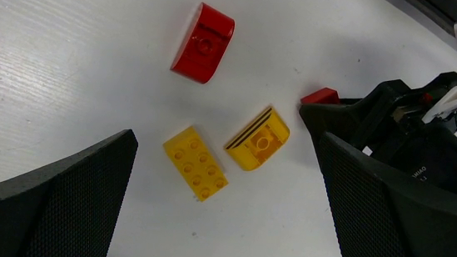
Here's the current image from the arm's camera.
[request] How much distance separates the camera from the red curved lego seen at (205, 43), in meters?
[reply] 0.266 m
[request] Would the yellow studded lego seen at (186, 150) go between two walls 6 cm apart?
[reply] Yes
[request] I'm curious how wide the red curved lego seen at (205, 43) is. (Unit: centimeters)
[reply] 3.4 cm
